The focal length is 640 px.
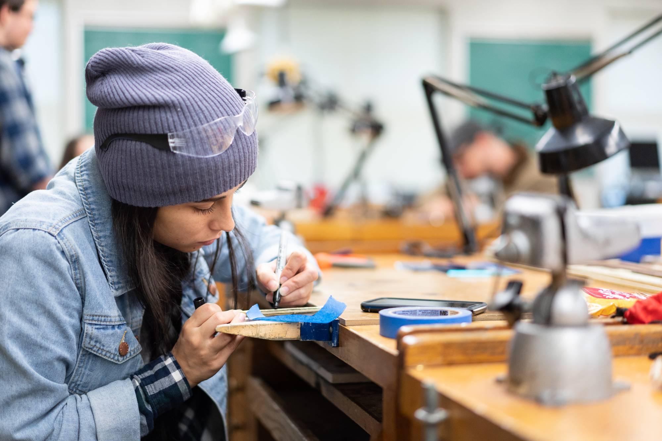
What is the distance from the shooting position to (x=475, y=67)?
5.69 meters

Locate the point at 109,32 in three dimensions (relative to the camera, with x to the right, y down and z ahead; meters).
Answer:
(-1.77, -1.51, 5.12)

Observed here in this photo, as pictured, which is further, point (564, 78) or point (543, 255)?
point (564, 78)

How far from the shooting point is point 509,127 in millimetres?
5320

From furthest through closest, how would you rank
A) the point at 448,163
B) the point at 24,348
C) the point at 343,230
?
1. the point at 343,230
2. the point at 448,163
3. the point at 24,348

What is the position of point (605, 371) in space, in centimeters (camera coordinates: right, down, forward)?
(25, 14, 57)

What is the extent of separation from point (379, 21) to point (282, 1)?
0.92 metres

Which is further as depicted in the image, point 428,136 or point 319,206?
point 428,136

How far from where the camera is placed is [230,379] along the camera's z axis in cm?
178

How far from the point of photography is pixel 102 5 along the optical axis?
509 centimetres

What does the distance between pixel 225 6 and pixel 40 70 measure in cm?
225

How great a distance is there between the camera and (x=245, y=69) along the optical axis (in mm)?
5426

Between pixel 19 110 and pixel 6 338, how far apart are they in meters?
1.42

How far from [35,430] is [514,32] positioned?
18.6 feet

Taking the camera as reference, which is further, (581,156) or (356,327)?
(581,156)

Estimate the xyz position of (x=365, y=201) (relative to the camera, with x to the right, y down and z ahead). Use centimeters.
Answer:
(18, -10, 321)

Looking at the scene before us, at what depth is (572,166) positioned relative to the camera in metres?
1.03

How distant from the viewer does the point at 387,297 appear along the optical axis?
1.05 m

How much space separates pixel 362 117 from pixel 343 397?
1540 mm

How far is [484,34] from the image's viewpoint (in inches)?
224

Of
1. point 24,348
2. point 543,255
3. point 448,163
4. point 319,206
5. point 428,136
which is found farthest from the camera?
point 428,136

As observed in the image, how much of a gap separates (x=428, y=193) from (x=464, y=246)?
8.56 ft

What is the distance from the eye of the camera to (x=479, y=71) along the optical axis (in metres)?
5.69
